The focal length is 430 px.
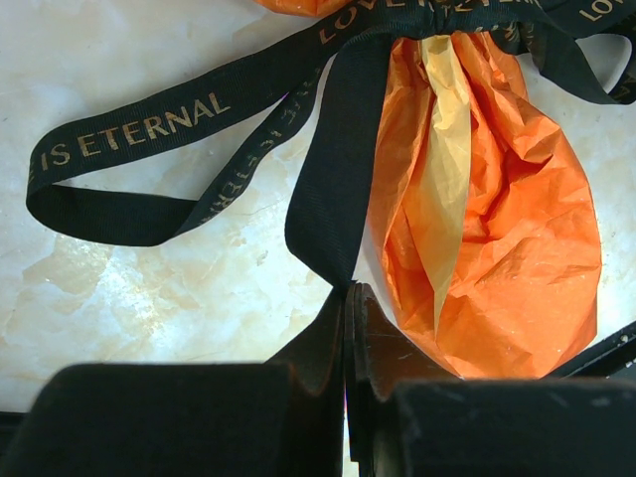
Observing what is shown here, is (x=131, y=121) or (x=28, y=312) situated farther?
(x=28, y=312)

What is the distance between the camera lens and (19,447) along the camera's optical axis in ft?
0.10

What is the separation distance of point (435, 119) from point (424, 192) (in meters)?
0.03

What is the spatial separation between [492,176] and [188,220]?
0.15 meters

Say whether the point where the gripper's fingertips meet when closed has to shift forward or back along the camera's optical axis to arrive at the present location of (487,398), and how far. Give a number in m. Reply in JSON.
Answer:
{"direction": "back", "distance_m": 0.118}

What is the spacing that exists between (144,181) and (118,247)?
0.120 feet

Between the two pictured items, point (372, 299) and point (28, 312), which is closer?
point (372, 299)

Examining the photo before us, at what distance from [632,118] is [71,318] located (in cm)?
34.8

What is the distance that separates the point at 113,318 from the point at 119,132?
99 mm

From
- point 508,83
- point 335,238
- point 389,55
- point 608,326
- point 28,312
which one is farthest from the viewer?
point 608,326

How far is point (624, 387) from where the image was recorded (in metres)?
0.03

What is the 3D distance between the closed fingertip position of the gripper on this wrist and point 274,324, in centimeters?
11.6

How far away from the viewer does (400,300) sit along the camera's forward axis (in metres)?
0.22

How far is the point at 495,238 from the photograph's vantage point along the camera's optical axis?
22.0cm

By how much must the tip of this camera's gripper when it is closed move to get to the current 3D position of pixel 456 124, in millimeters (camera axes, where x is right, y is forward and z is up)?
(42, 16, 64)

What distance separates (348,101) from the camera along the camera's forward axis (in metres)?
0.14

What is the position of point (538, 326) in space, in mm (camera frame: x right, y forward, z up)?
(126, 236, -51)

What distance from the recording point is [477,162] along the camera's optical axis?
0.19 meters

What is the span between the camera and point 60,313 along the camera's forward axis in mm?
225

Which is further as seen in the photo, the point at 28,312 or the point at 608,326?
the point at 608,326

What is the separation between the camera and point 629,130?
0.26 m

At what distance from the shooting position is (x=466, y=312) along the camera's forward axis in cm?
23.3

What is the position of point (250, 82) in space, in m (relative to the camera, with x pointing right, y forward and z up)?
(-0.029, 0.194, 0.069)

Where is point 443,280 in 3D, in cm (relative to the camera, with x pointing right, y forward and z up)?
(5.8, 19.3, -1.9)

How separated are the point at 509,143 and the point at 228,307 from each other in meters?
0.17

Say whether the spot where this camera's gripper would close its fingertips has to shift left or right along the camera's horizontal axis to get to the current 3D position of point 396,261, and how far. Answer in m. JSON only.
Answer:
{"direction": "right", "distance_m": 0.027}

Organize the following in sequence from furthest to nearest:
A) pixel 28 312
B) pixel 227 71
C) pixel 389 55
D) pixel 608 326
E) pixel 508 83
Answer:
pixel 608 326 > pixel 28 312 > pixel 227 71 > pixel 508 83 > pixel 389 55
